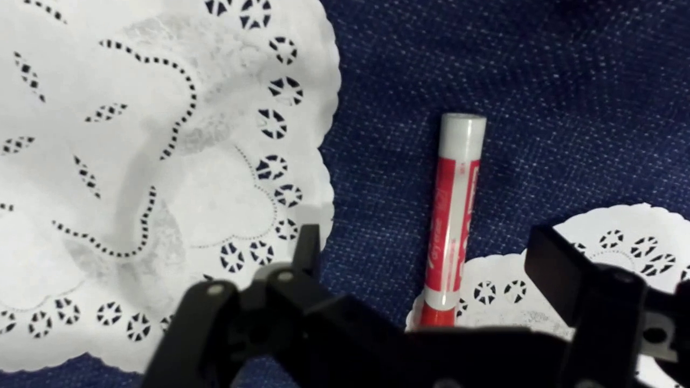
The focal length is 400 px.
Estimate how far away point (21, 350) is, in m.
0.198
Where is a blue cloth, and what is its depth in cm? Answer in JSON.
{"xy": [568, 68], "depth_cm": 16.5}
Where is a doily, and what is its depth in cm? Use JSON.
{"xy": [168, 95], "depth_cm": 16.1}
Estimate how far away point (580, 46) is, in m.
0.163
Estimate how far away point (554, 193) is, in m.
0.183
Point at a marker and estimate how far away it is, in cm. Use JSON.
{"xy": [463, 127], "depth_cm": 15.8}
